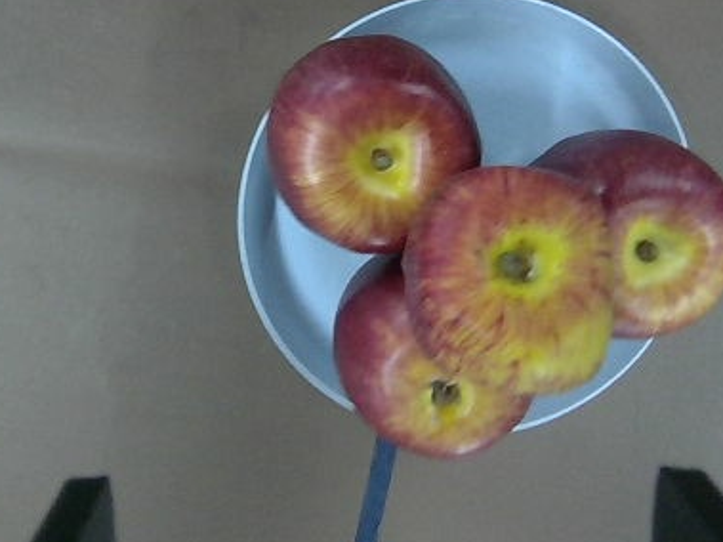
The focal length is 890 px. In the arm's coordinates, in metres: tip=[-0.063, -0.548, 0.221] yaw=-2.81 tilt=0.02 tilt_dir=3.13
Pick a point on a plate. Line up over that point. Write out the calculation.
Plate: pixel (544, 77)
Going straight down, the gripper lands at: (335, 262)
Offset right in the image ≈ 0.085 m
Offset up in the image ≈ 0.073 m
Image right, in the arm's axes = (cos(yaw), sin(yaw)) = (cos(-2.81), sin(-2.81)) = (-0.946, -0.326)
Image up, in the arm's axes = (-sin(yaw), cos(yaw)) = (0.326, -0.946)
Move = offset right × image right + offset up × image up = 0.085 × (-0.946, -0.326) + 0.073 × (0.326, -0.946) = (-0.057, -0.097) m
Target = tip + move = (-0.063, -0.548) + (-0.057, -0.097) = (-0.120, -0.645) m
Distance to move = √((-0.057)² + (-0.097)²) = 0.113 m
Lined up before moving (within 0.02 m)? 0.113 ≥ 0.02, so no
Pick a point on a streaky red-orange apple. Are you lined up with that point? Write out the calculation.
Streaky red-orange apple: pixel (371, 125)
Going straight down, the gripper lands at: (335, 262)
Offset right in the image ≈ 0.011 m
Offset up in the image ≈ 0.060 m
Image right, in the arm's axes = (cos(yaw), sin(yaw)) = (cos(-2.81), sin(-2.81)) = (-0.946, -0.326)
Image up, in the arm's axes = (-sin(yaw), cos(yaw)) = (0.326, -0.946)
Move = offset right × image right + offset up × image up = 0.011 × (-0.946, -0.326) + 0.060 × (0.326, -0.946) = (0.009, -0.060) m
Target = tip + move = (-0.063, -0.548) + (0.009, -0.060) = (-0.054, -0.608) m
Distance to move = √(0.009² + (-0.060)²) = 0.061 m
Lined up (within 0.02 m)? 0.061 ≥ 0.02, so no
